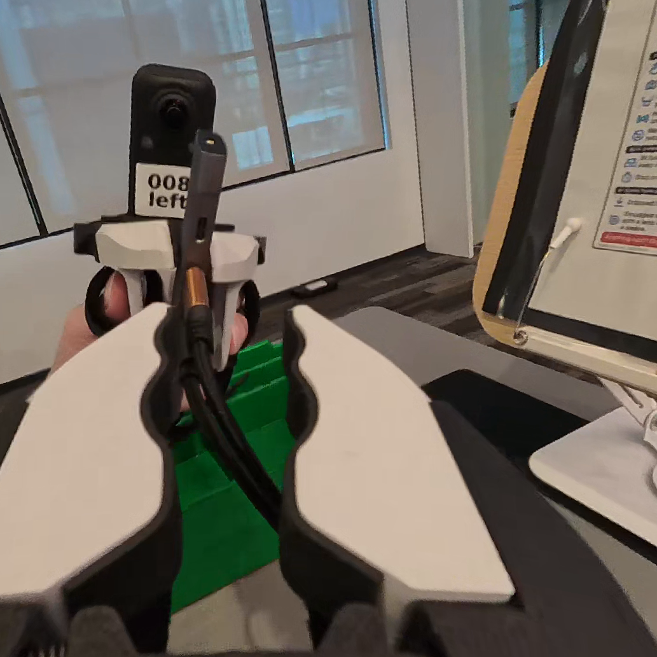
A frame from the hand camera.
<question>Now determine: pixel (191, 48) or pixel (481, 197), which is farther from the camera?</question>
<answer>Pixel (481, 197)</answer>
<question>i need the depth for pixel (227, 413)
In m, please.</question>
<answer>0.13 metres</answer>
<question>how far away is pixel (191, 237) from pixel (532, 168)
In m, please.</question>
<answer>0.37 metres</answer>
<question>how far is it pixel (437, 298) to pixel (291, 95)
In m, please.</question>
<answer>1.50 metres</answer>
